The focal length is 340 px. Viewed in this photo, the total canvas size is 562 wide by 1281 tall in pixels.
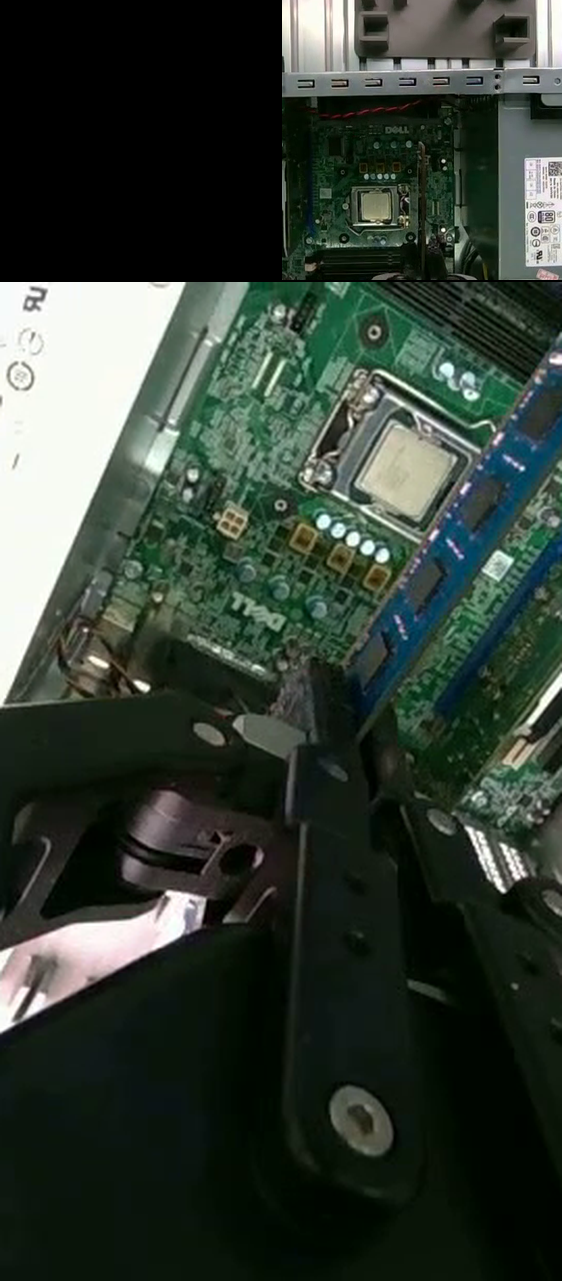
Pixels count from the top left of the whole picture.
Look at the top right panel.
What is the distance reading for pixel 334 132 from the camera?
14.61 inches

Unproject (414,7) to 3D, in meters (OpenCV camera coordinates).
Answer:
(-0.009, -0.150, 0.375)

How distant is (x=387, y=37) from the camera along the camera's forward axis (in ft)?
1.117

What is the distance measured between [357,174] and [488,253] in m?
0.167

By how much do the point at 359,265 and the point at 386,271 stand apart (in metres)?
0.030

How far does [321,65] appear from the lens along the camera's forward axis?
0.377 m

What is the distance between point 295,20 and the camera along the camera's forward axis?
372mm

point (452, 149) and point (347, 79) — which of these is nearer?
point (347, 79)

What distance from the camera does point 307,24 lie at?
37.3 cm

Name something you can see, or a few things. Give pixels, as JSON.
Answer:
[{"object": "ram", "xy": [422, 197]}]

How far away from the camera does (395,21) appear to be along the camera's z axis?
1.228 ft

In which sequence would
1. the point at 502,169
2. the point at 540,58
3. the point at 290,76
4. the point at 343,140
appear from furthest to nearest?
1. the point at 540,58
2. the point at 343,140
3. the point at 502,169
4. the point at 290,76

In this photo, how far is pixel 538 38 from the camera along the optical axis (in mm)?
395

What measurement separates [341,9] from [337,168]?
0.594 ft

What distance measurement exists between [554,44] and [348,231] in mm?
320

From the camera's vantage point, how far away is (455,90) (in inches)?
8.76

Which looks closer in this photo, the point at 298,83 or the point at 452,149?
the point at 298,83

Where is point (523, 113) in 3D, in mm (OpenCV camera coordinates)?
(71, -19, 240)
